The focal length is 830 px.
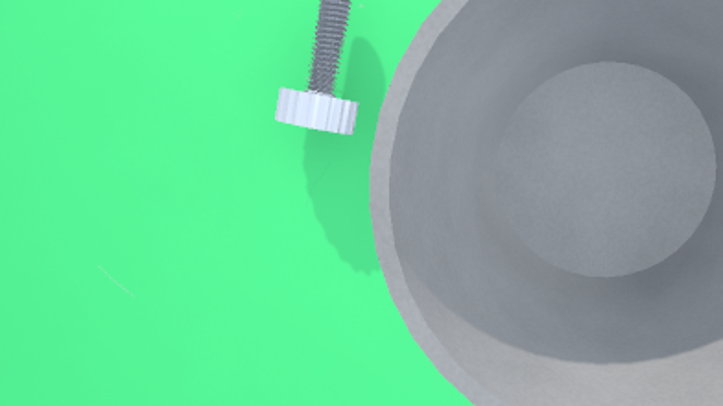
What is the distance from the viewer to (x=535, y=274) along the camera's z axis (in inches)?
7.36

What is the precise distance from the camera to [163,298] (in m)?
0.226

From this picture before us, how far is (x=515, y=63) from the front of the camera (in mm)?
166

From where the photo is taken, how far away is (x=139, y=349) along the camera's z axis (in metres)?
0.229

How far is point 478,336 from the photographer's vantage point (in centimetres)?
13.8

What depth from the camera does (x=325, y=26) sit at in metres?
0.199

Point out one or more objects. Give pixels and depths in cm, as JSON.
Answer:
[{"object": "cup", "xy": [664, 183], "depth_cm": 19.3}, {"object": "bolt", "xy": [320, 96], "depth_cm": 19.4}]

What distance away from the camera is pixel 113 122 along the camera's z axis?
0.225 meters

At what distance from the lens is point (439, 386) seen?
0.212 metres
